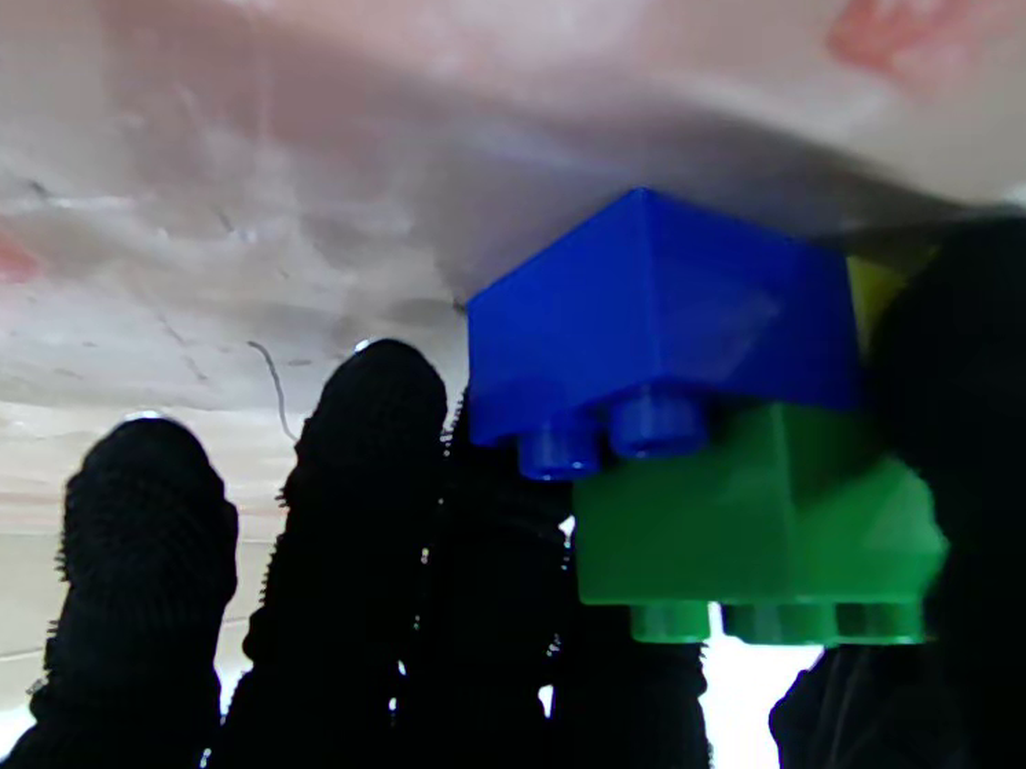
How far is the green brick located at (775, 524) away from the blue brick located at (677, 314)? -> 2.3 cm
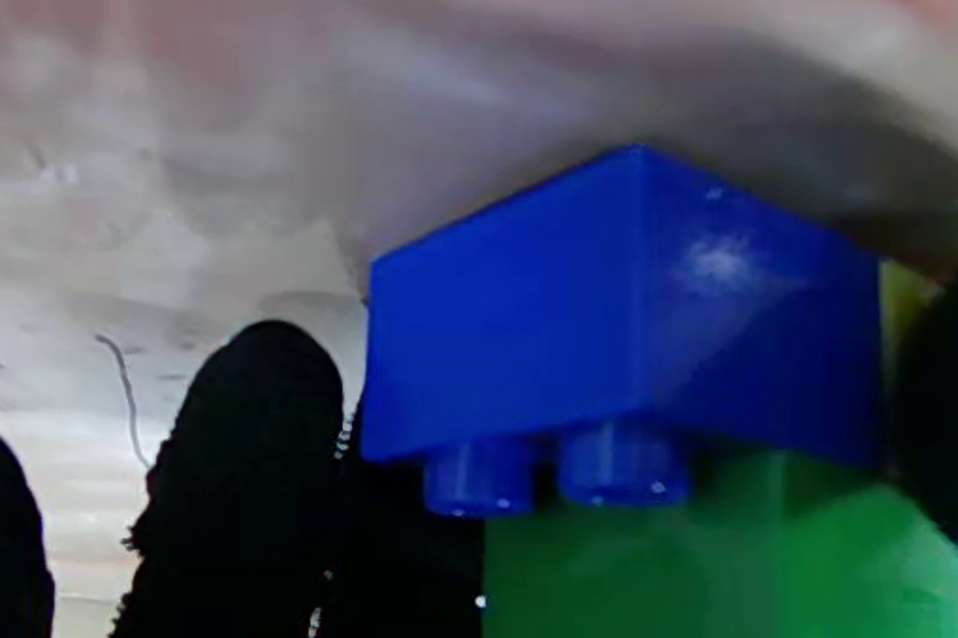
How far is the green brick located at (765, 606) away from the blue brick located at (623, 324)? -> 2.3 cm
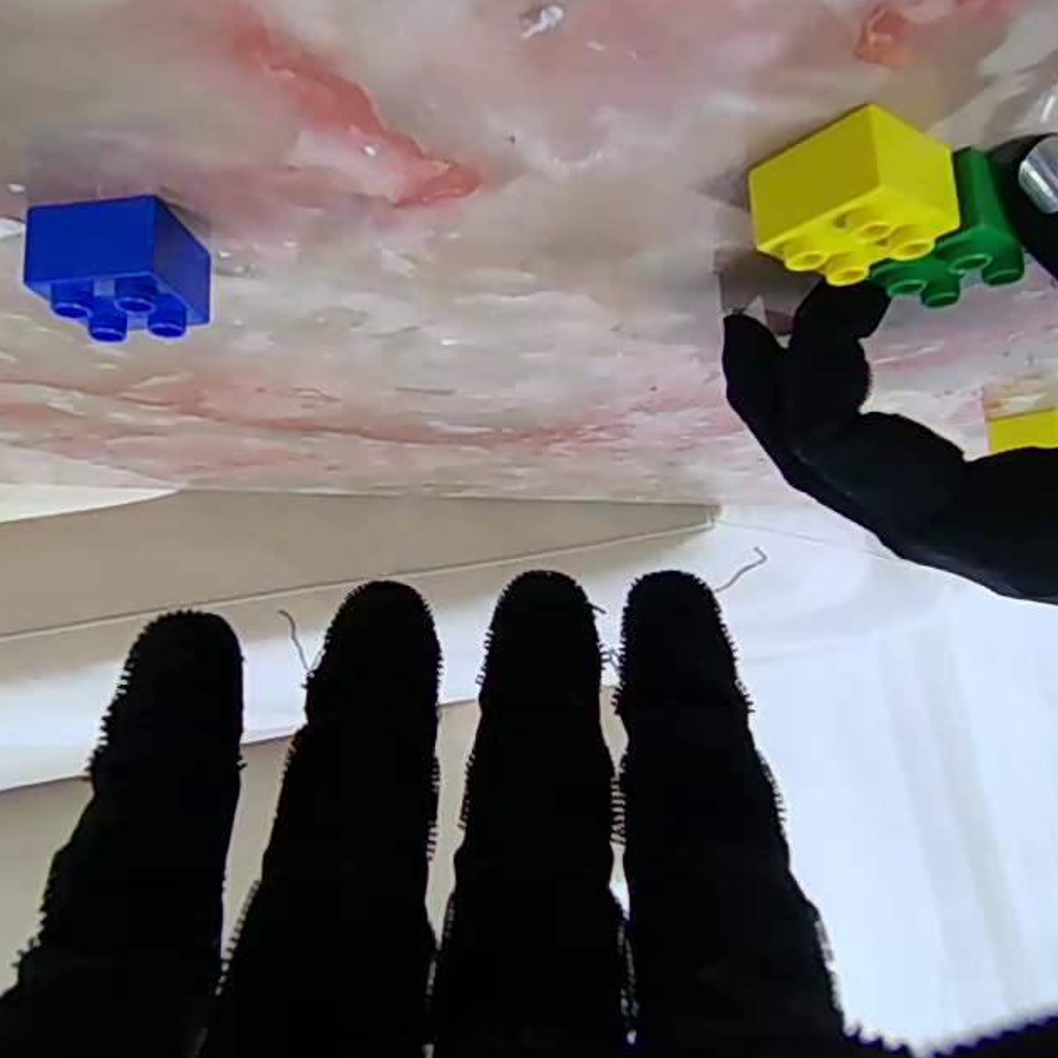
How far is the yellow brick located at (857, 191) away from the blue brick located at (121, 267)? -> 16.1 cm
